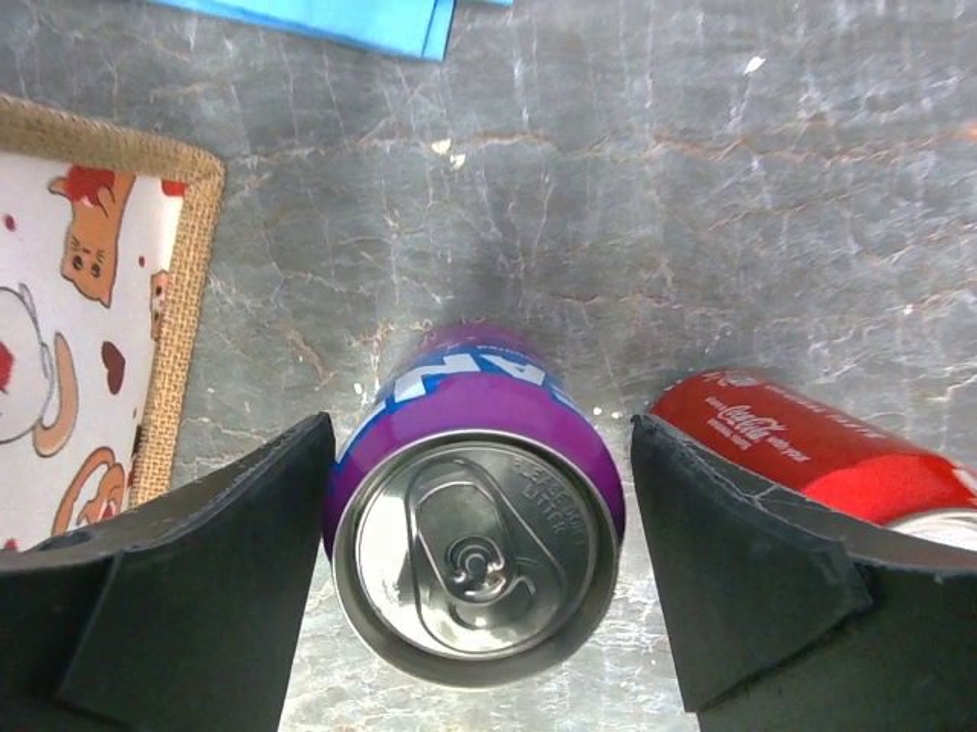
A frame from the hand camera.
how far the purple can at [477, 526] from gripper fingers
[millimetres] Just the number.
41
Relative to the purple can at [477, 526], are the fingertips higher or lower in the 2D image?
higher
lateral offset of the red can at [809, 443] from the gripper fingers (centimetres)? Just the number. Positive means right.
7.9
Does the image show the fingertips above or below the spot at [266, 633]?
above
